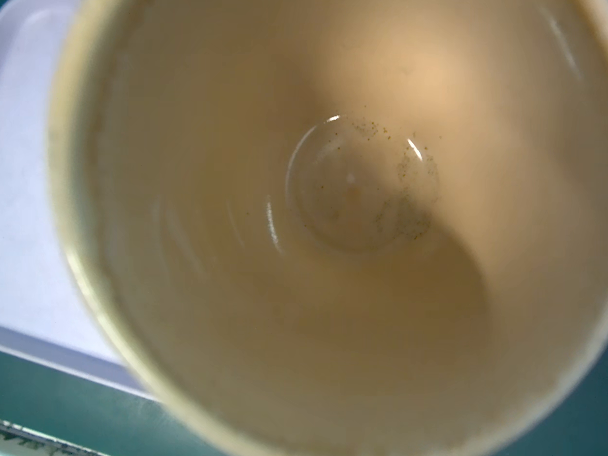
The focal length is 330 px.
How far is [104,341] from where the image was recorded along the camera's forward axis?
24.8 centimetres

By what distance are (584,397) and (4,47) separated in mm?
465

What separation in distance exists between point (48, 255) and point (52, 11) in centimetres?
16.5

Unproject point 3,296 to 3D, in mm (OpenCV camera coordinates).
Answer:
(-195, 42, 261)

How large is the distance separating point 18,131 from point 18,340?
133 mm

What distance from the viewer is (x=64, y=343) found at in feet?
0.83

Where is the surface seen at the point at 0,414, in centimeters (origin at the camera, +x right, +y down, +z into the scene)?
(-19.2, 11.3, 25.8)

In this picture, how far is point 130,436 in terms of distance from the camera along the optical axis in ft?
0.80

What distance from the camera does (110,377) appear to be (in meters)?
0.24

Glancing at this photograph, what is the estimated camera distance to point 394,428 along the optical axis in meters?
0.06

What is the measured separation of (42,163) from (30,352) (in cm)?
11.9

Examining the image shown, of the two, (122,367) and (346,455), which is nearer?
(346,455)

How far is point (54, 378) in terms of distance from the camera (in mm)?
254

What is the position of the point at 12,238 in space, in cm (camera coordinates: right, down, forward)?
(-19.2, 0.6, 26.2)

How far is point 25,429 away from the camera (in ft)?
0.84

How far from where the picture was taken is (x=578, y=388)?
0.644 feet

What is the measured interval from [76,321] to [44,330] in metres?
0.02

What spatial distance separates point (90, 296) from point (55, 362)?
242 millimetres

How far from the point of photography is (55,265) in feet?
0.84

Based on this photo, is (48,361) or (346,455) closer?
(346,455)
